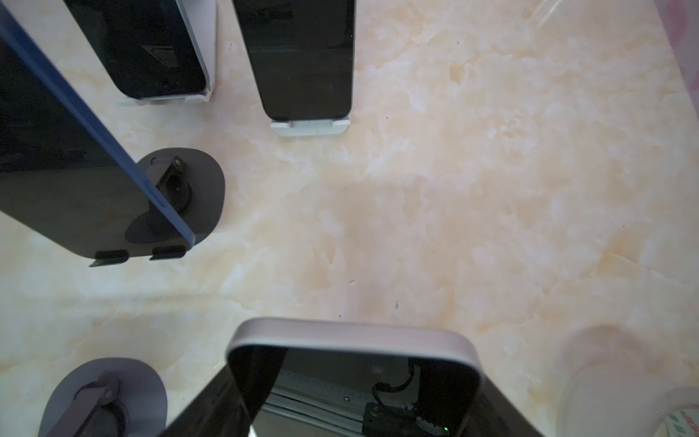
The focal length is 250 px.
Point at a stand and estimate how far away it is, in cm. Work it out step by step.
Pixel: (302, 128)
Edge pixels: (272, 129), (348, 125)
Span in pixels = sqrt((348 - 272)^2 + (129 - 125)^2) = 76 px
Real span: about 6.5 cm
Depth = focal length * real span / span in pixels = 250 * 6.5 / 76 = 21.4 cm
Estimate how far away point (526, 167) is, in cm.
22.4
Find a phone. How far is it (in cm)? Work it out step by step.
Pixel: (299, 34)
Edge pixels: (249, 60), (353, 60)
Span in pixels = 353 - 249 = 104 px
Real span: about 7.0 cm
Depth = focal length * real span / span in pixels = 250 * 7.0 / 104 = 16.8 cm
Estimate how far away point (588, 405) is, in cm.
17.7
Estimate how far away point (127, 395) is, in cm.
17.1
